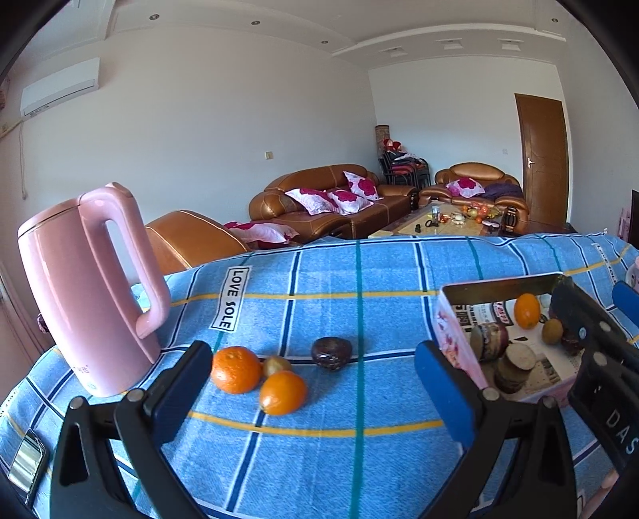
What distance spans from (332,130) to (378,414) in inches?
140.96

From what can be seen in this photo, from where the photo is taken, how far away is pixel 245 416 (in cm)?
17.0

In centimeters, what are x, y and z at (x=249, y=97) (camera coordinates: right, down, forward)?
(-68.2, -189.1, 207.3)

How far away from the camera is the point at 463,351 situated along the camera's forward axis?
0.15m

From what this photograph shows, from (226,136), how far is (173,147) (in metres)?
0.56

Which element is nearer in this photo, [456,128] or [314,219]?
[314,219]

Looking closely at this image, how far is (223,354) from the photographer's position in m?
0.19

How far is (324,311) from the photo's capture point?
26.5 centimetres

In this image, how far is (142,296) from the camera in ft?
1.20

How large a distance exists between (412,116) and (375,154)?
39.62 inches

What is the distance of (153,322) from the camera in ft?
0.72

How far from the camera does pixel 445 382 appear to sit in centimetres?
7.6

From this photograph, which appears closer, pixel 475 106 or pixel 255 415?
pixel 255 415

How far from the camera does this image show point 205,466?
125mm

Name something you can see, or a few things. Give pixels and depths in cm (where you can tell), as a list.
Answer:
- blue checked cloth [360,471]: 11.8 cm
- small greenish-brown kiwi [276,364]: 19.8 cm
- pink kettle [88,288]

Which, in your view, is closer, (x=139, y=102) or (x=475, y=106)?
(x=139, y=102)

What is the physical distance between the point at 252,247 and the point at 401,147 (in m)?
3.66

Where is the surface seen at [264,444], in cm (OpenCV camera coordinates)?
(-3.6, 12.7, 14.7)
